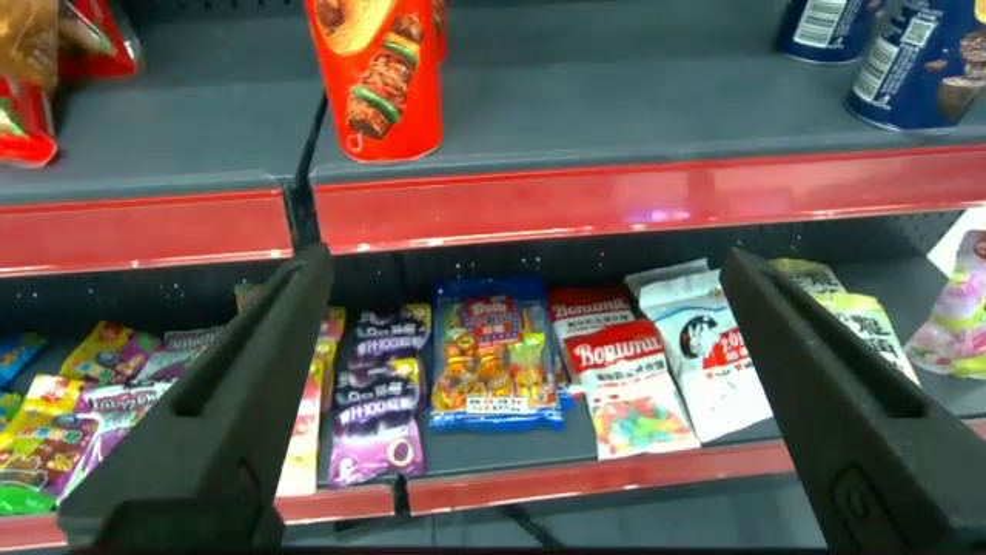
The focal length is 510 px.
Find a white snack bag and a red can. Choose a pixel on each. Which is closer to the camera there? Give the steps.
White snack bag: pixel (683, 301), depth: about 69.6 cm
Red can: pixel (375, 36), depth: about 24.2 cm
Compare the depths: 24.2 < 69.6
Closer: red can
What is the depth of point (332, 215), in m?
0.289
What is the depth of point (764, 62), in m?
0.387
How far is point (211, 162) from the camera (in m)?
0.301
